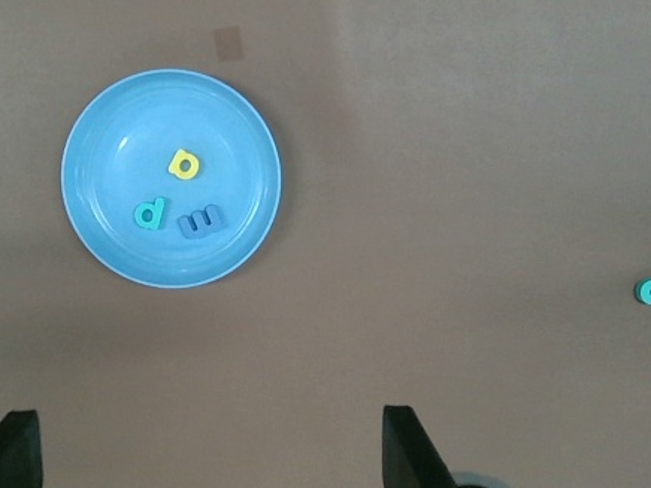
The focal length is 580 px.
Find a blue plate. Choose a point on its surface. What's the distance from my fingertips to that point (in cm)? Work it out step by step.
Where the fingertips would meet: pixel (214, 419), depth ≈ 16.4 cm
Blue plate: pixel (172, 178), depth ≈ 54.1 cm
Ahead = object depth - fingertip depth = 54.1 - 16.4 = 37.7 cm
Right of the fingertips ≈ -6.3 cm
Down from the fingertips ≈ -8.3 cm
Distance = √(ahead² + right² + down²) = √(37.7² + (-6.3)² + (-8.3)²) = 39.1 cm
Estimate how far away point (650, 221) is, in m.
0.54
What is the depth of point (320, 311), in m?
0.56
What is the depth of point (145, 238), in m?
0.55
